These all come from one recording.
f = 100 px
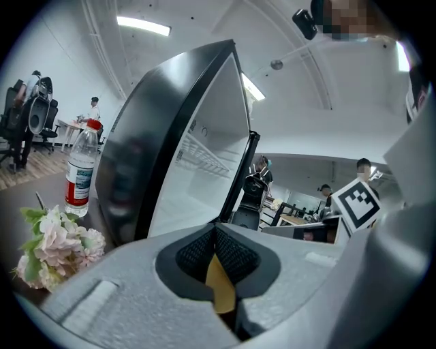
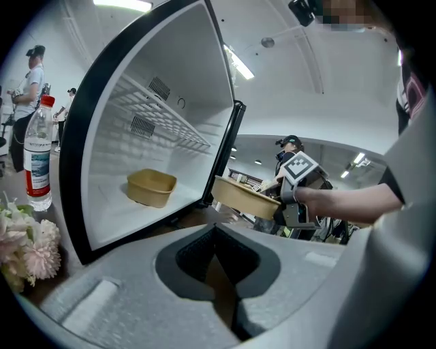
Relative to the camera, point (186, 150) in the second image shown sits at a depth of 43.7 centimetres.
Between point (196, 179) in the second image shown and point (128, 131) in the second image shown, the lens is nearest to point (128, 131) in the second image shown.
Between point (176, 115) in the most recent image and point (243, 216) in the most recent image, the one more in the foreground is point (176, 115) in the most recent image.
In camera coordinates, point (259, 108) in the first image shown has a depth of 279.2 centimetres.
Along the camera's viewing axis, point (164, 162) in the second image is 43.7 centimetres out.
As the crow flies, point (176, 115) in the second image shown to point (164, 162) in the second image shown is 30.2 centimetres.
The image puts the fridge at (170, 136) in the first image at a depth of 11.4 centimetres.
